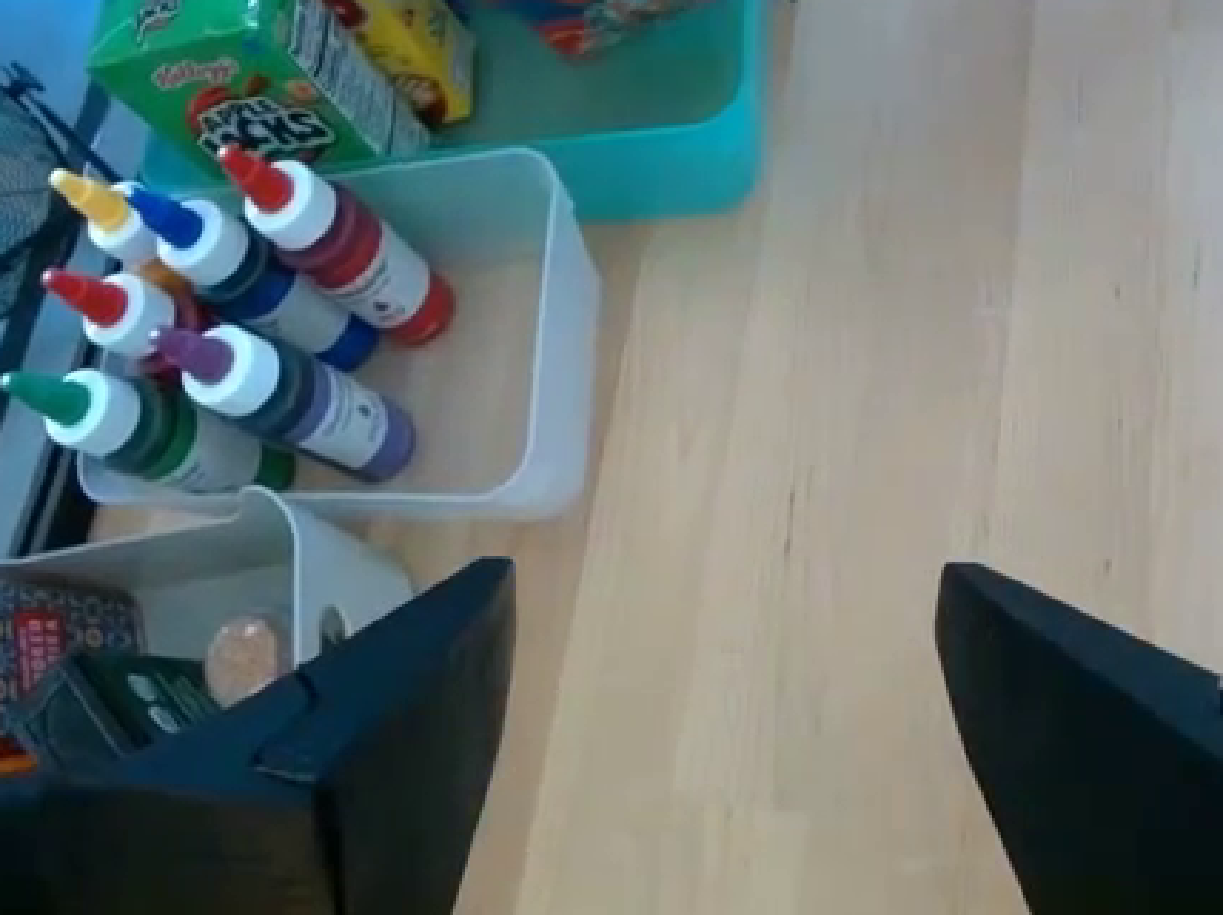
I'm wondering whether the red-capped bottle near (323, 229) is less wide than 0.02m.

No

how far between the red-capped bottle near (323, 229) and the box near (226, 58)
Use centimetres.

6.7cm

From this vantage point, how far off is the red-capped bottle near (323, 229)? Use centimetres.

31.4cm

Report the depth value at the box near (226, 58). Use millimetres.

313mm

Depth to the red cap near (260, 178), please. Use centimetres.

29.6cm

